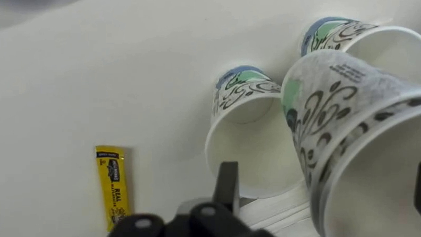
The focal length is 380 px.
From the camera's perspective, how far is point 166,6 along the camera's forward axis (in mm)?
336

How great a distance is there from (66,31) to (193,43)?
0.339 ft

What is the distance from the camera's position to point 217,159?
0.300 meters

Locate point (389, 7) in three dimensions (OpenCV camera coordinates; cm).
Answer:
(16.8, -10.5, 34.7)

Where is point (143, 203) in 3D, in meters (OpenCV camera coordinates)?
(-0.070, 0.090, 0.421)

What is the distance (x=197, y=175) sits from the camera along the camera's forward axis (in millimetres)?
412

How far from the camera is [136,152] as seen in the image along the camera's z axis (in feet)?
1.292

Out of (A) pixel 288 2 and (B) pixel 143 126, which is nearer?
(A) pixel 288 2

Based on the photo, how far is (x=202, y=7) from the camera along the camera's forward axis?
1.108ft

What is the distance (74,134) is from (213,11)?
174 mm

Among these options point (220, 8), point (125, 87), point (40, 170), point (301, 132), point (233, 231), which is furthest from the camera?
point (40, 170)

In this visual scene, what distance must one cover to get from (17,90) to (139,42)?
114 millimetres

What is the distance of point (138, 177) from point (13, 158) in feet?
0.372

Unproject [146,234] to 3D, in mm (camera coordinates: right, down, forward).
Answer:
(-17, 32, 108)

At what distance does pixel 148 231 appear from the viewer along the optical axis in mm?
109

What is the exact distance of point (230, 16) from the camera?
0.342 m

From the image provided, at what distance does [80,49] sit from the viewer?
13.65 inches

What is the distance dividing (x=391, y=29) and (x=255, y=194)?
0.501ft

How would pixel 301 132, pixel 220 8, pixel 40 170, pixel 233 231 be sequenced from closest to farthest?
pixel 233 231, pixel 301 132, pixel 220 8, pixel 40 170

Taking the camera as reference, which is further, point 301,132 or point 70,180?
point 70,180

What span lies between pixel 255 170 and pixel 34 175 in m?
0.220

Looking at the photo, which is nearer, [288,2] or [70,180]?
[288,2]

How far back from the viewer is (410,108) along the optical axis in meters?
0.137
